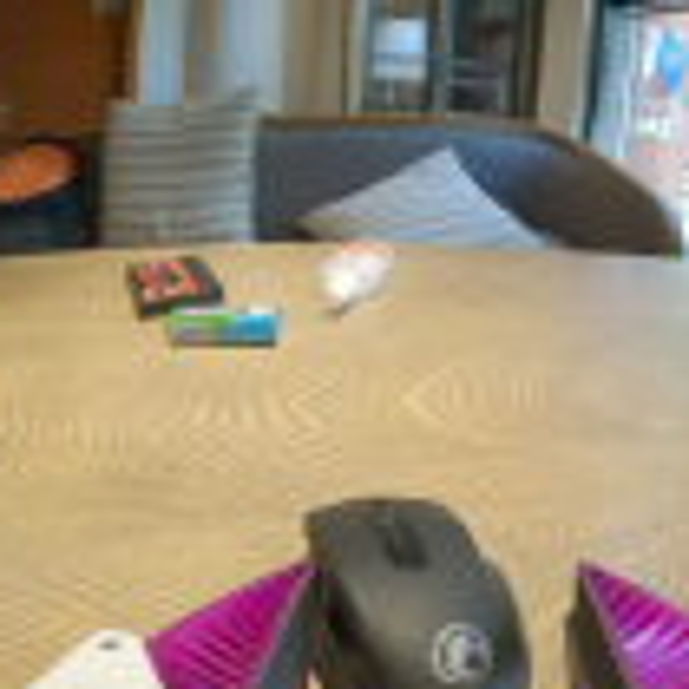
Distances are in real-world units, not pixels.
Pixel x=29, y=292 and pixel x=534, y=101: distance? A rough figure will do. 239cm
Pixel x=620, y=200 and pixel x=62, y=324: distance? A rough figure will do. 122cm
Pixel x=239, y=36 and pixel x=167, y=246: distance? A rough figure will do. 150cm
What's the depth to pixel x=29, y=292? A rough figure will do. 55cm
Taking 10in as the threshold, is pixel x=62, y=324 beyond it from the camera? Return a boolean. True
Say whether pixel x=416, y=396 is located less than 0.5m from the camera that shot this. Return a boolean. True
